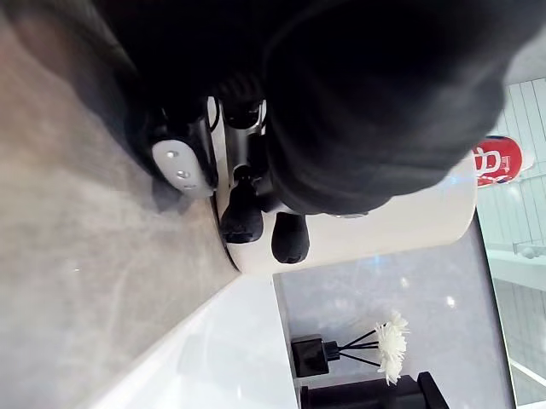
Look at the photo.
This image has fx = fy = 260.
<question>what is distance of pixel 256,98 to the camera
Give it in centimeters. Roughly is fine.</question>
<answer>8 centimeters or so.</answer>
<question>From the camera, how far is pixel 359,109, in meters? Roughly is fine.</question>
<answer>Somewhere near 0.05 meters.</answer>
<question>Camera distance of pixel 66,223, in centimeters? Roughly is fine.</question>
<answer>Its depth is about 5 centimeters.</answer>
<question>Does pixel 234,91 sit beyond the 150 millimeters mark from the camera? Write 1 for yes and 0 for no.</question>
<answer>0</answer>
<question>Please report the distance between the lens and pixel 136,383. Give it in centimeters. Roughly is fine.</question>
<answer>Looks like 22 centimeters.</answer>
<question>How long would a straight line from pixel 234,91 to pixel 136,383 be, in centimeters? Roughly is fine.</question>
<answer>The distance is about 26 centimeters.</answer>
